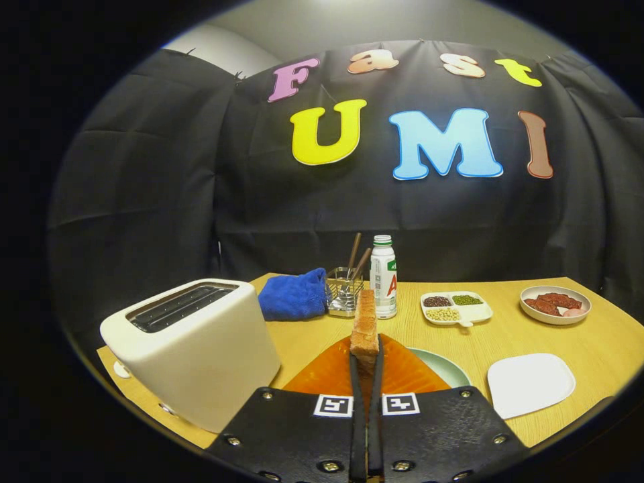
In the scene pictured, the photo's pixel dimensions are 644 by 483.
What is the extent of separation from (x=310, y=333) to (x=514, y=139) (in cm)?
87.3

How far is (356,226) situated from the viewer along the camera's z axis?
69.7 cm

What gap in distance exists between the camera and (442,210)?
1.879 ft

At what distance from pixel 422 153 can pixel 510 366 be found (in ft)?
2.185

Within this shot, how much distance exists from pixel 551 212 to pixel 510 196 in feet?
0.641

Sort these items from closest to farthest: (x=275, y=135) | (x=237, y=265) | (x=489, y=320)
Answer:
(x=489, y=320), (x=275, y=135), (x=237, y=265)

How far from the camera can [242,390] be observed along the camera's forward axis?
0.614 feet

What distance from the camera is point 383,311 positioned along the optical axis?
0.434 meters

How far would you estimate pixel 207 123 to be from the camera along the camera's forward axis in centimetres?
81.9

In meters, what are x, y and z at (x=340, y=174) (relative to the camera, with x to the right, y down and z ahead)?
(0.054, -0.257, 0.706)

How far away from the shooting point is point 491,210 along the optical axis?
1.677 feet

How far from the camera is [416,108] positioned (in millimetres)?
562

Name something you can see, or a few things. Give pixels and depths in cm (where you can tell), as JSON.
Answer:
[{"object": "cream toaster", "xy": [194, 345], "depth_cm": 15.3}, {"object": "wire utensil holder", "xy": [343, 292]}, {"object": "white bottle", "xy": [383, 276], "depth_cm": 42.0}, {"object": "white square tray", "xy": [530, 384]}, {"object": "pale green plate", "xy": [446, 365], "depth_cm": 21.7}, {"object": "blue cloth", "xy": [295, 295], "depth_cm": 48.6}]

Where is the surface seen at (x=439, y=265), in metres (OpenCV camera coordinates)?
(0.357, 0.083, 0.600)

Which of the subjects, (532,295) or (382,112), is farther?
(382,112)

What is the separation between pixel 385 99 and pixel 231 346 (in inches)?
34.34

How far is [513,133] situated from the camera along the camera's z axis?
1.395 feet
